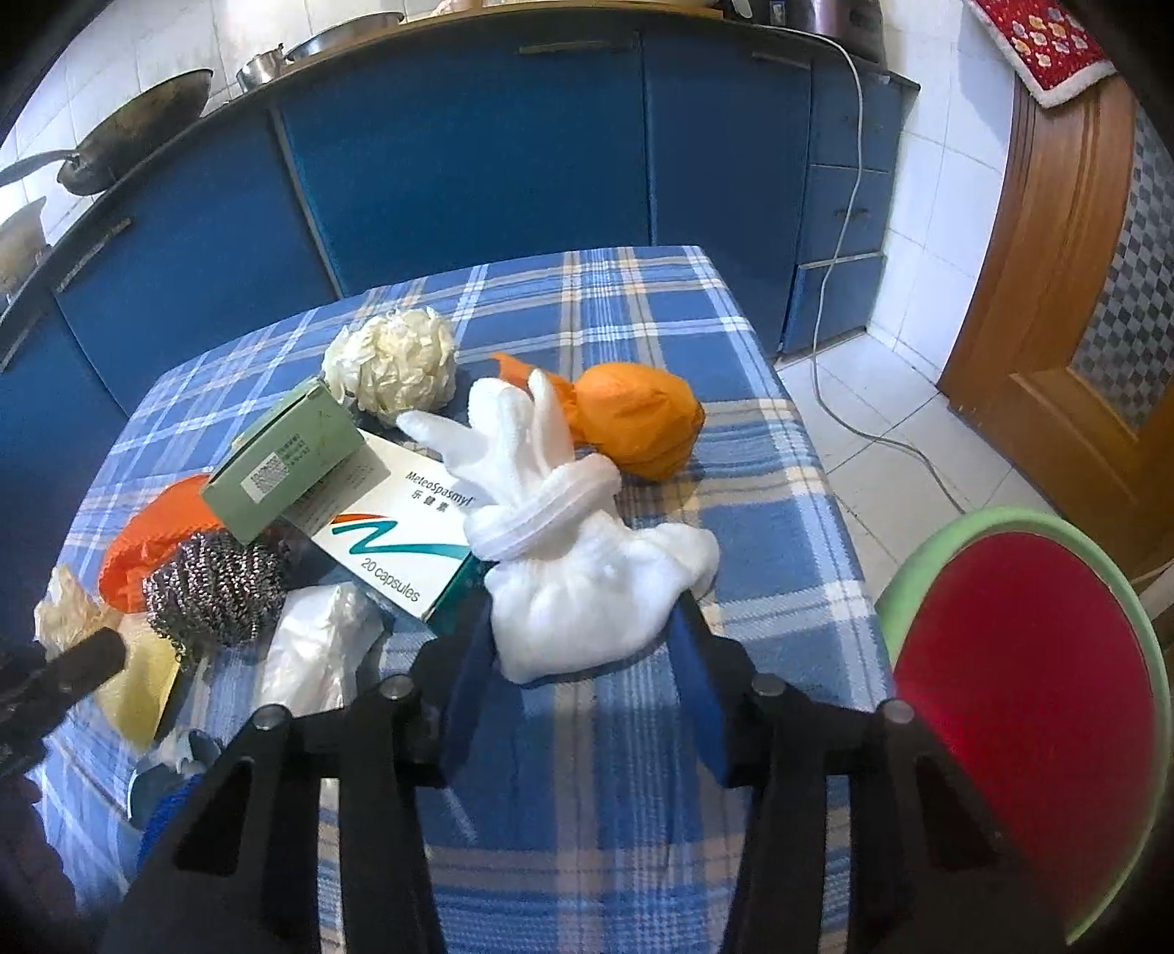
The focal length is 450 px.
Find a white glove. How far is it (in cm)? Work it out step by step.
Position in the image: (580, 588)
Edges: (517, 388), (630, 655)
Apparent span = √((630 - 517)² + (655 - 388)²) = 290 px
True span ≈ 7.4 cm
Distance from the camera = focal length · true span / apparent span = 450 · 7.4 / 290 = 11.5 cm
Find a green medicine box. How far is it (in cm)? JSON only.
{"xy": [307, 432], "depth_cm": 12.3}
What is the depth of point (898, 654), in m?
0.127
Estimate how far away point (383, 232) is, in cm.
45.0
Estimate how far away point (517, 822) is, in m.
0.094
